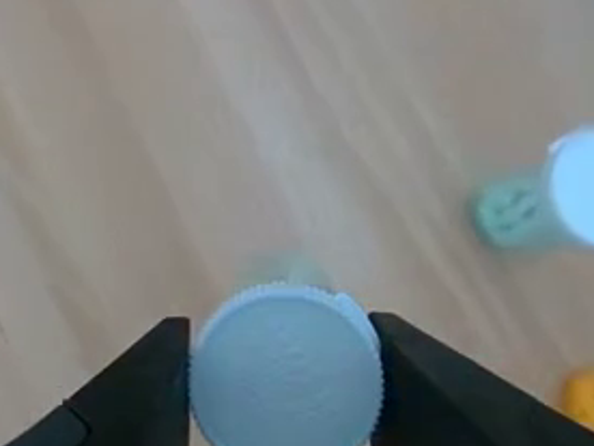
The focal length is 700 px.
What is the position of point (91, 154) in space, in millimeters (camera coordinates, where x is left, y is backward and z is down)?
(64, -210, -21)

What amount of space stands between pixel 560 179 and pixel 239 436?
0.100 meters

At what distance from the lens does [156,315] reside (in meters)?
0.208

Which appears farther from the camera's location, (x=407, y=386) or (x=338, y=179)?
(x=338, y=179)

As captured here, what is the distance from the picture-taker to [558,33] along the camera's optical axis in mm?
226

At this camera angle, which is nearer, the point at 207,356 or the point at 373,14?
the point at 207,356

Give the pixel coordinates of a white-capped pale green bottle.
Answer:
(285,382)

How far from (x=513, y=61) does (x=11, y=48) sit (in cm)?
15.6

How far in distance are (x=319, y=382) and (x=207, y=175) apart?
129 millimetres

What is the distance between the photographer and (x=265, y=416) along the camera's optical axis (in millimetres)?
91

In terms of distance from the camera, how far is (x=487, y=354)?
0.216m

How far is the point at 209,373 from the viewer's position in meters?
0.092

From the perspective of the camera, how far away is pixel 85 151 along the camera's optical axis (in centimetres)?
21.0

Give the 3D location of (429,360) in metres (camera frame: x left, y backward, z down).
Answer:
(-0.016, -0.090, 0.017)

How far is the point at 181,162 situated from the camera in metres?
0.212

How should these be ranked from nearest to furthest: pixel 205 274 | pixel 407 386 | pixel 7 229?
pixel 407 386 < pixel 205 274 < pixel 7 229

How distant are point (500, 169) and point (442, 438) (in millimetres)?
155

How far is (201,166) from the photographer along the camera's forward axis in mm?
213
